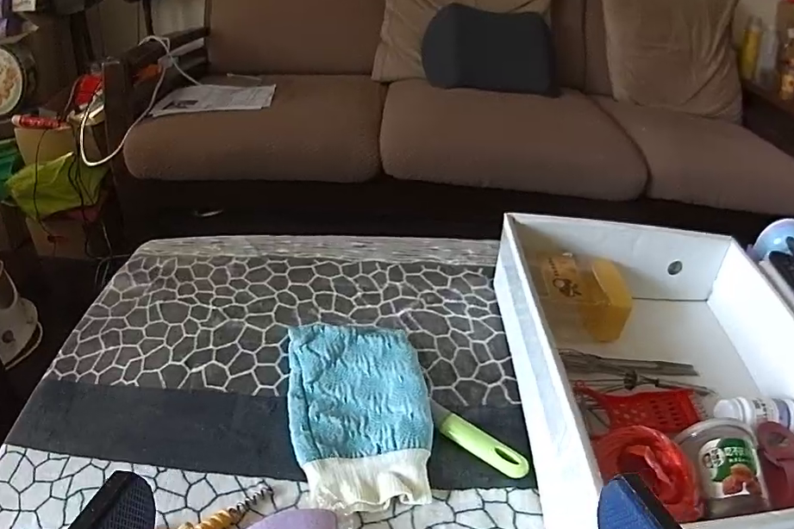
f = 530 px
(1) Hey, how wide's the blue cloth at [358, 388]?
Solution: 4.9 inches
(2) What's the distance from my viewpoint to the blue cloth at [358, 388]?
Solution: 18.9 inches
(3) Camera-wise, the white cardboard box or the white bottle at [778, 413], which is closer?
Solution: The white bottle
